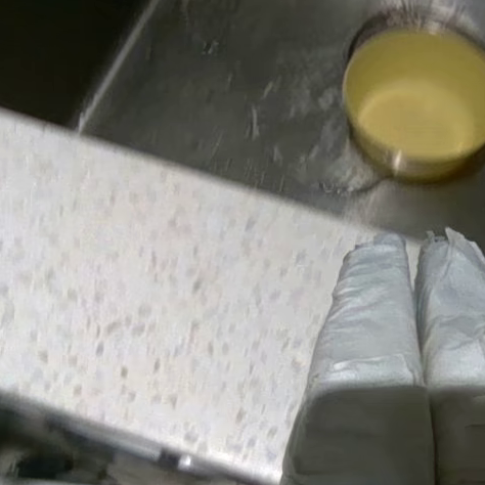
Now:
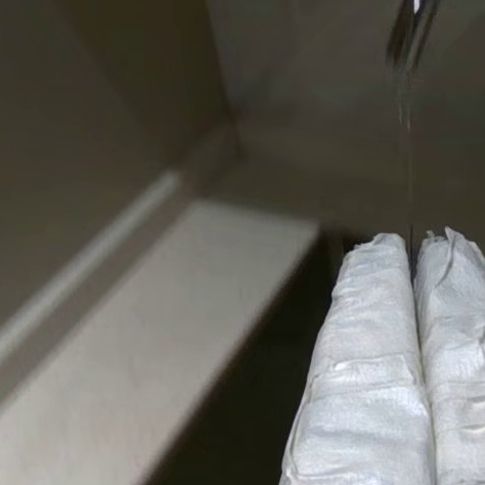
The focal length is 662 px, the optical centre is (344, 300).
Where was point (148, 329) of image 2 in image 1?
out of view
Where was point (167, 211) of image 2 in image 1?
out of view
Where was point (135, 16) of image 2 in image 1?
out of view
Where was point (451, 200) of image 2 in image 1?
out of view
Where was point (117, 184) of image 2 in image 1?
out of view
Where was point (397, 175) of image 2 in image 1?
out of view
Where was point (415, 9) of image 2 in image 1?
out of view
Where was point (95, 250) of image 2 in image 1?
out of view
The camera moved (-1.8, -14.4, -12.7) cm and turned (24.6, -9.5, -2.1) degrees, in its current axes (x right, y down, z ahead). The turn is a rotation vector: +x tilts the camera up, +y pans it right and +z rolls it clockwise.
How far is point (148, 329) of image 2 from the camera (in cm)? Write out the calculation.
Same point in image 1: out of view, so can't triangulate
Estimated depth ≈ 68.4 cm
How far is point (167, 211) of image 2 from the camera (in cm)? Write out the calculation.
Same point in image 1: out of view, so can't triangulate
Estimated depth ≈ 78.2 cm
